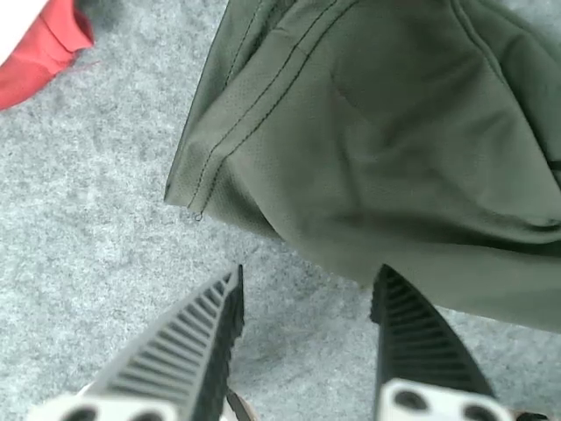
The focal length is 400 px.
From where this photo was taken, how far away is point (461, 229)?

Point (461, 229) appears at a camera distance of 20 cm.

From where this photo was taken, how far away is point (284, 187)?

Point (284, 187) appears at a camera distance of 18 cm.

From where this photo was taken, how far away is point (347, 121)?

Point (347, 121) appears at a camera distance of 18 cm.

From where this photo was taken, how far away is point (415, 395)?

Point (415, 395) appears at a camera distance of 7 cm.

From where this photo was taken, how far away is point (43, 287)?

Point (43, 287) appears at a camera distance of 23 cm.

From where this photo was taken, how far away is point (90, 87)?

Point (90, 87) appears at a camera distance of 18 cm.

